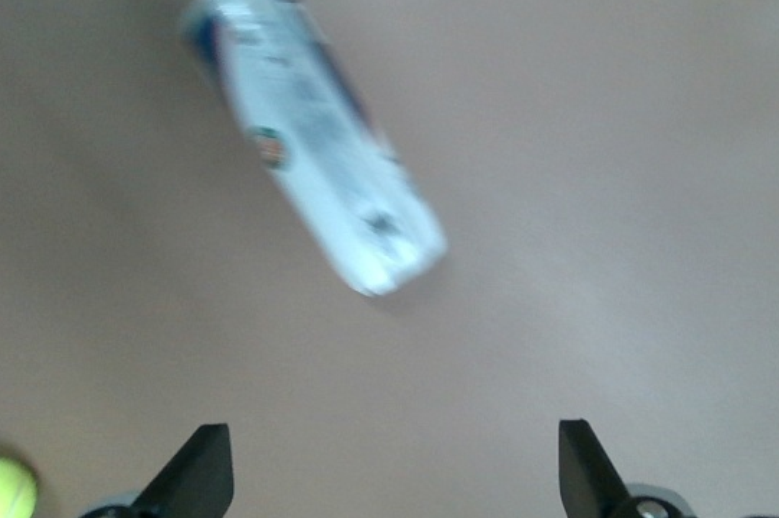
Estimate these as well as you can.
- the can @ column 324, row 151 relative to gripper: Left by 5.3 centimetres; up by 8.4 centimetres; forward by 18.7 centimetres.
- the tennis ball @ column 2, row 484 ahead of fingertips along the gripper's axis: 23.5 centimetres.
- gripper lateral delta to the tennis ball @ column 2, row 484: Left by 30.8 centimetres.
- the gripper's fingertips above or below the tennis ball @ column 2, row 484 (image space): Above.
